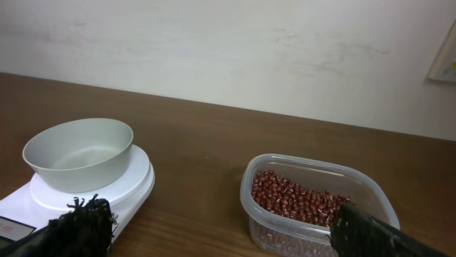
Compute the distance along the gripper's forward axis from the finger tips to the bowl at column 76, row 153. -> 21.4 cm
Along the approach vector, what's the offset from the TCP to the white scale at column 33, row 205? -> 13.5 cm
Relative to my gripper, is the white scale on the left or the right? -> left
